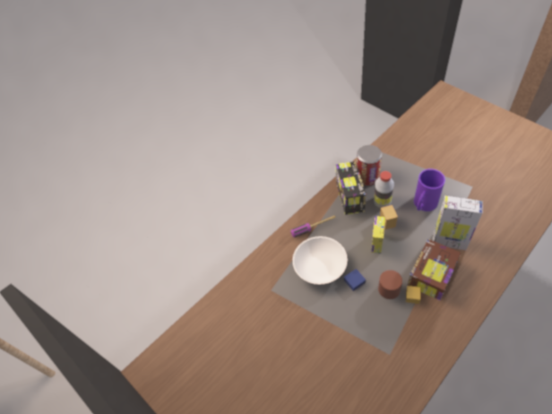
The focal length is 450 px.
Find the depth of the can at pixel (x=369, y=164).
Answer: I'd estimate 1.27m.
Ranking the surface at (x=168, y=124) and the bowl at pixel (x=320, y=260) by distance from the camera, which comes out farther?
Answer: The farther one is the surface at (x=168, y=124).
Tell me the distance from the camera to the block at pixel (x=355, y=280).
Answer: Around 1.14m.
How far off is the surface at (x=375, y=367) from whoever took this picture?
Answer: Looks like 1.02m.
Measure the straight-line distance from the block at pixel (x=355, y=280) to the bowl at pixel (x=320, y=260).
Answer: That's roughly 0.12m.
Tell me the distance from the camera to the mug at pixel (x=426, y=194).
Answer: That's 1.21m.
